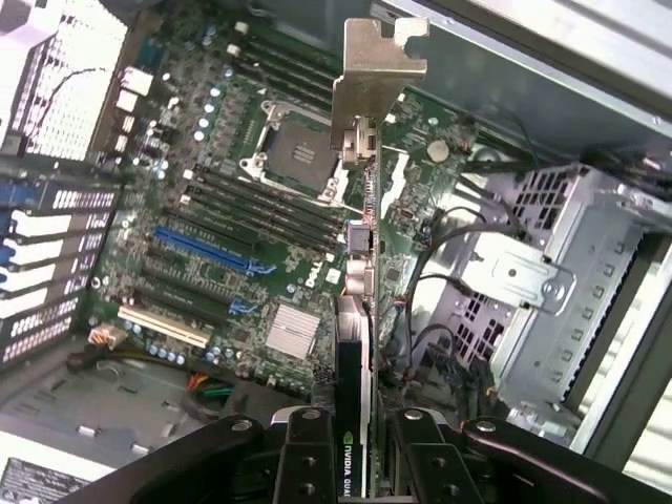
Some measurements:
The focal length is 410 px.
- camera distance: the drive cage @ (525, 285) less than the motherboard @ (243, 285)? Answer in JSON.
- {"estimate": true}
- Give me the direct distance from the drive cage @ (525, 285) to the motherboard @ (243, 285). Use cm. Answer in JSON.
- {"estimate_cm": 24.8}
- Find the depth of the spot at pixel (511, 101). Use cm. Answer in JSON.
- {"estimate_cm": 30.6}
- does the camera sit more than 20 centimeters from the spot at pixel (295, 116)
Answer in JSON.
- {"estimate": true}
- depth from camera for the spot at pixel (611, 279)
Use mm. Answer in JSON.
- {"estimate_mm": 323}
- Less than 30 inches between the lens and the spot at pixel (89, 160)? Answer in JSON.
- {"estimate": true}
